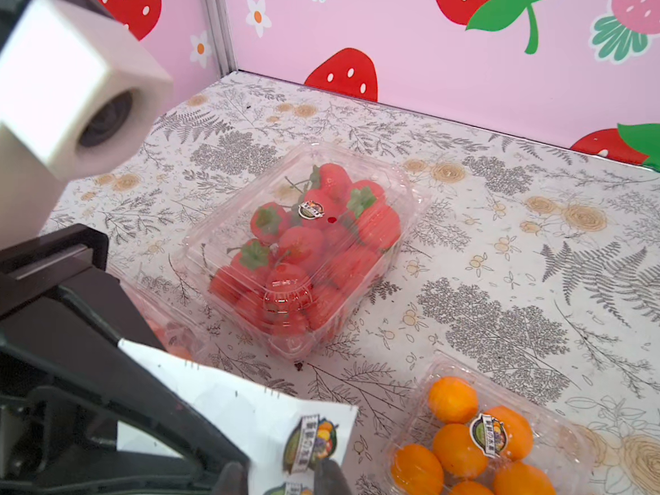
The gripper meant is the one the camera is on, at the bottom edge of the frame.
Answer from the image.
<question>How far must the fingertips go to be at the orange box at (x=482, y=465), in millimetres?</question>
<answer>204 millimetres in a straight line.</answer>
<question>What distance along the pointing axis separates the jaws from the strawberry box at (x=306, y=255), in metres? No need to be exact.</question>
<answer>0.24 metres along the approach axis.</answer>
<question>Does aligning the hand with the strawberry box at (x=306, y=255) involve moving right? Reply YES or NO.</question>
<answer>YES</answer>
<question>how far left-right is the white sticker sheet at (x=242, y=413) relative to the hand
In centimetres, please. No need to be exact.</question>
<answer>1 centimetre to the left.</answer>
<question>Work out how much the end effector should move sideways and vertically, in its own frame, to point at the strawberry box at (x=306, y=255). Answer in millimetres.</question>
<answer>Move 22 millimetres to the right and 48 millimetres down.</answer>
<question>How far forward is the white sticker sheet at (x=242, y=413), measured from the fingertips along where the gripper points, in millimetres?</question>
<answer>Approximately 19 millimetres.</answer>
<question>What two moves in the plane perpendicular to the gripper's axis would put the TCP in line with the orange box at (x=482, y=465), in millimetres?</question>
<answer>The sideways and vertical offset from the gripper's axis to the orange box at (x=482, y=465) is 128 millimetres to the right and 122 millimetres down.</answer>
